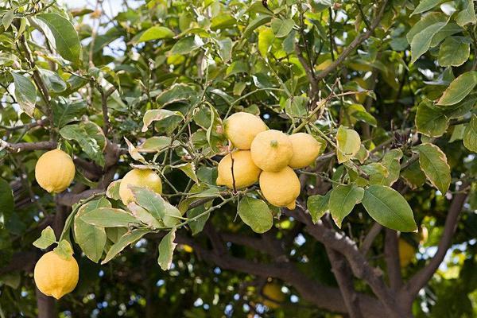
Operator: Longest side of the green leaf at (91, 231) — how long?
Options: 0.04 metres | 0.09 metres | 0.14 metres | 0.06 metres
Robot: 0.09 metres
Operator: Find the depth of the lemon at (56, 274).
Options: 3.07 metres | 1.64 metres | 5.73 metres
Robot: 1.64 metres
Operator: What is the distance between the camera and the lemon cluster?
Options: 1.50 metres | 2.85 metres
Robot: 1.50 metres
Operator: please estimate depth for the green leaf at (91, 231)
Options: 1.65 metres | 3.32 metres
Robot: 1.65 metres
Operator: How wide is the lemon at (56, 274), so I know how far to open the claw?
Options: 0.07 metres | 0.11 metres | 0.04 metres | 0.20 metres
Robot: 0.07 metres
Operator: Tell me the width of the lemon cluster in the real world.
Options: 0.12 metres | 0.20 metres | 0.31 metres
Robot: 0.12 metres
